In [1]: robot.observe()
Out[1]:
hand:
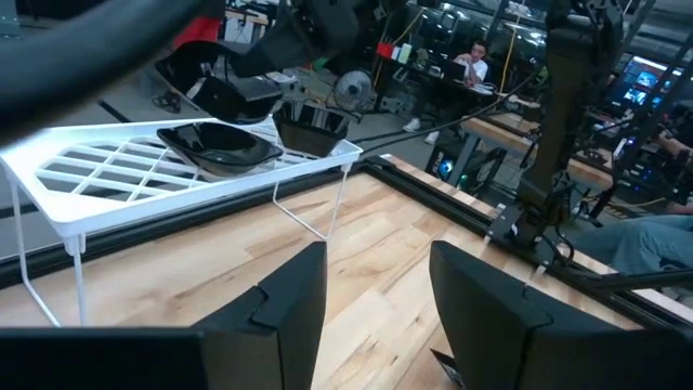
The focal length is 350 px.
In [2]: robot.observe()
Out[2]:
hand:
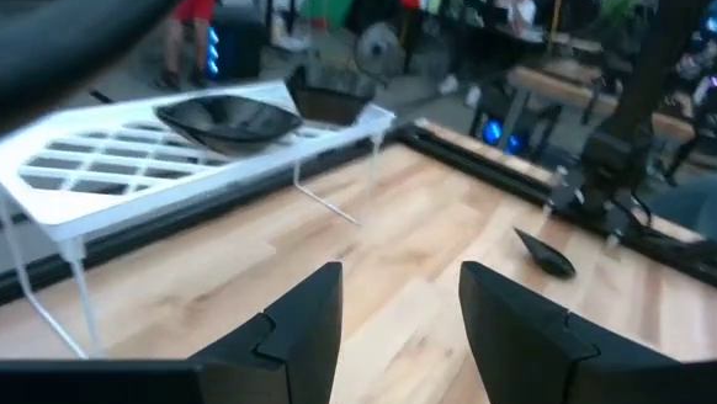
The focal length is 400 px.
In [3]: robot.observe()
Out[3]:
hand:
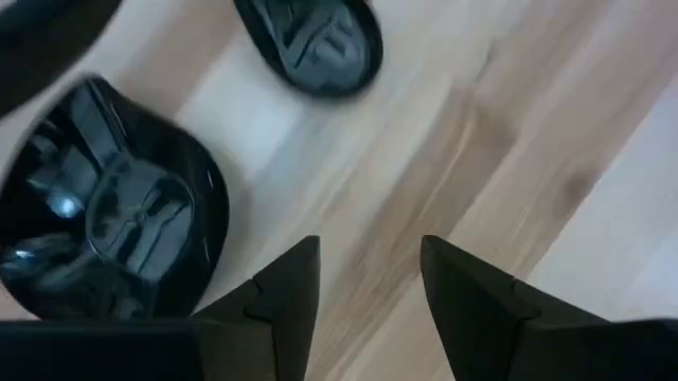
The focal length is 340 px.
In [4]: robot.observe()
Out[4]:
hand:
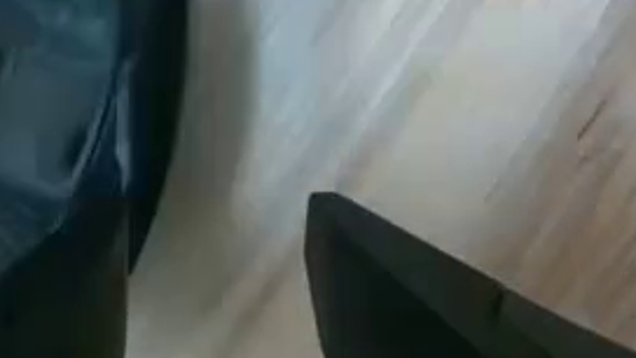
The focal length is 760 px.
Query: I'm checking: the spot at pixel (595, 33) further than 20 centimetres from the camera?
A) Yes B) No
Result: B) No
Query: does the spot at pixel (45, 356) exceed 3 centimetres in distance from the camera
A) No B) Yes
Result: B) Yes
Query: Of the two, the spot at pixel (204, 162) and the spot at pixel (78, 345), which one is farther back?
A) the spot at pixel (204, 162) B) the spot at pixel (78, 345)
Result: A) the spot at pixel (204, 162)
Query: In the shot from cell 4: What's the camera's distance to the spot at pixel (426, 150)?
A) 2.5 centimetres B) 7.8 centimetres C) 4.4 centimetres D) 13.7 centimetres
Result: D) 13.7 centimetres
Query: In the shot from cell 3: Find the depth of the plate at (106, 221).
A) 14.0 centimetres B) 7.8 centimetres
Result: A) 14.0 centimetres
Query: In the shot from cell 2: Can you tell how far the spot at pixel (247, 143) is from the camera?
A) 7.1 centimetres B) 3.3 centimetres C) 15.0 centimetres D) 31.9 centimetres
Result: D) 31.9 centimetres
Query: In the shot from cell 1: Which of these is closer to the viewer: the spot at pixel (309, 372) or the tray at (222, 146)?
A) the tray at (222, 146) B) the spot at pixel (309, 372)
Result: B) the spot at pixel (309, 372)
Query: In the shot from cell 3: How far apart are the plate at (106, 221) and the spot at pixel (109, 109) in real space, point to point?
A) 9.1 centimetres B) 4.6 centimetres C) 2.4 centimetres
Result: B) 4.6 centimetres
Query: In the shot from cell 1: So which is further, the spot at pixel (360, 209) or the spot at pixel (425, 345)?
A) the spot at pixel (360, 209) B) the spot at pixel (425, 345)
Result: A) the spot at pixel (360, 209)
